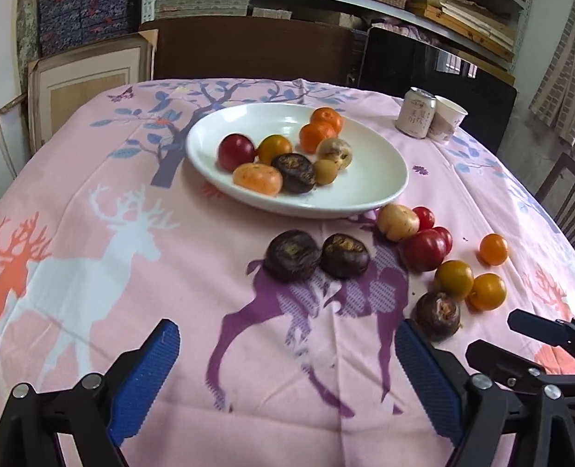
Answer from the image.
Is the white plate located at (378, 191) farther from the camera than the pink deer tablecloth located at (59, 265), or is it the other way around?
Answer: white plate
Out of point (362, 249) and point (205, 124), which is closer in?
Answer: point (362, 249)
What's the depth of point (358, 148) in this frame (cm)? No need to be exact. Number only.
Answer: 37
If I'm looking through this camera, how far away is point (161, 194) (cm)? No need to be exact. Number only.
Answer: 27
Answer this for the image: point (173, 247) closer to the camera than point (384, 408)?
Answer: No
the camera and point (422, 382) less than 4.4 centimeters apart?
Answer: No
